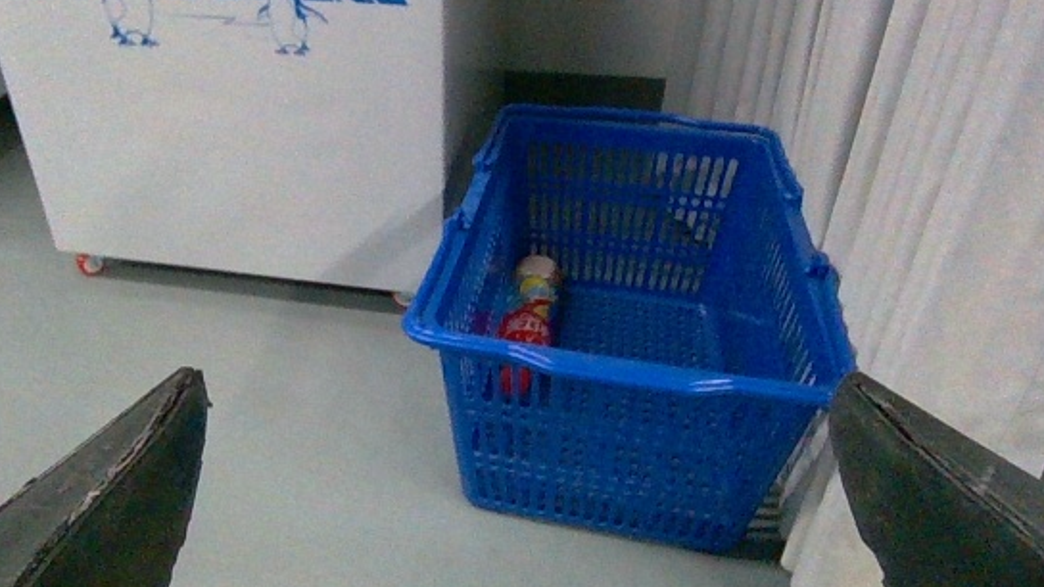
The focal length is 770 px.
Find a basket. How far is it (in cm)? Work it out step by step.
Position in the image: (676, 430)
Edge pixels: (422, 282), (853, 361)
Apparent span = sqrt((853 - 422)^2 + (361 - 282)^2) = 438 px
Real span ≈ 33.2 cm
Distance from the camera = focal length * real span / apparent span = 770 * 33.2 / 438 = 58.4 cm
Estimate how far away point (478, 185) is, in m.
0.781
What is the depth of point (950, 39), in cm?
45.5
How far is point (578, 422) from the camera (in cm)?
63.6
